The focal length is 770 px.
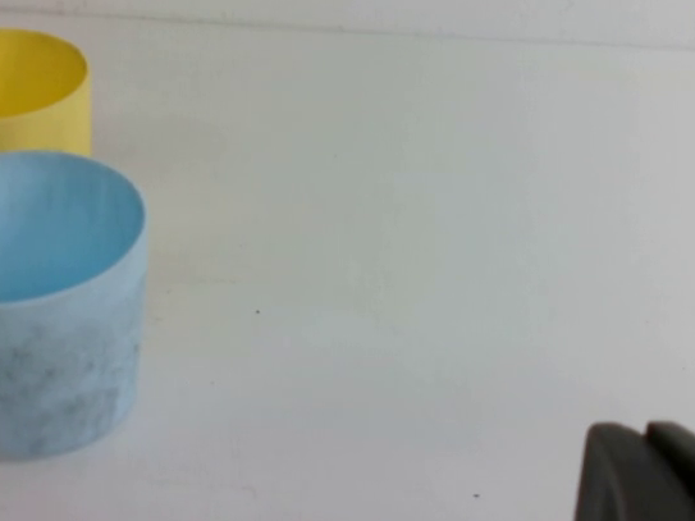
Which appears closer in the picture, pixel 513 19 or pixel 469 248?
pixel 469 248

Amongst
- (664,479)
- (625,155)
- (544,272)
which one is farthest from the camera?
(625,155)

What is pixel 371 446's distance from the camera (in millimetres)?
298

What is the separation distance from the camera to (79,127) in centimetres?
31.3

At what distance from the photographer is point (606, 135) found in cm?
50.3

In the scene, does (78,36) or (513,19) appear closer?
(78,36)

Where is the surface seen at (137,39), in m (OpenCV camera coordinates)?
(-0.143, -0.151, 0.531)

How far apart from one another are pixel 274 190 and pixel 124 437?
0.172m

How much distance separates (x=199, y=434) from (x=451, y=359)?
113mm

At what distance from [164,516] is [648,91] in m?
0.449

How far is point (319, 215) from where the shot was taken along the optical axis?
405mm

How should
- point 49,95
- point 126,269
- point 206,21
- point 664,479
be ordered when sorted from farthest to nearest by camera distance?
point 206,21 → point 49,95 → point 126,269 → point 664,479

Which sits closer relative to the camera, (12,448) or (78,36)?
(12,448)

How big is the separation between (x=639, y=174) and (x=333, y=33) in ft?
0.784

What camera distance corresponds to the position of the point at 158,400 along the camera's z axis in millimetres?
302

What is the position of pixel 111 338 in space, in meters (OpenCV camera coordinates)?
(-0.075, 0.025, 0.246)

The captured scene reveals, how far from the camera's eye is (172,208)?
395 millimetres

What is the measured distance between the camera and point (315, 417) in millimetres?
305

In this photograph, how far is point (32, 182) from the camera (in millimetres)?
271

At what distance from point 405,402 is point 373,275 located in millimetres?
77

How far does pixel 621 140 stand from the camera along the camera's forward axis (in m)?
0.499

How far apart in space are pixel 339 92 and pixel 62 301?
1.060ft

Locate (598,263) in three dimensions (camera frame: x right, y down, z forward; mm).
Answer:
(128, 1, 401)
